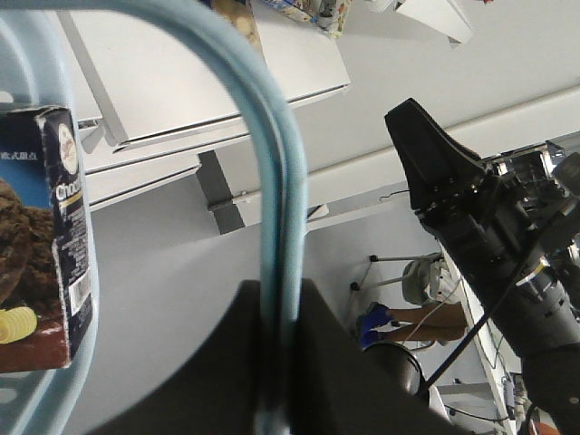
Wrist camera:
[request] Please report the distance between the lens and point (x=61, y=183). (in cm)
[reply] 22.2
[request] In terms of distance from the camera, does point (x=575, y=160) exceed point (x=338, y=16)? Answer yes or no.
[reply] no
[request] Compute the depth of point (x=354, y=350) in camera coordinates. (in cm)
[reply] 8.0
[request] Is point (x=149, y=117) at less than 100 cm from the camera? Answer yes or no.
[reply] yes
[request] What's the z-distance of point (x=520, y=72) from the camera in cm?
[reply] 108.0
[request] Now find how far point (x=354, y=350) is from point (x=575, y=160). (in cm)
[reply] 31.3
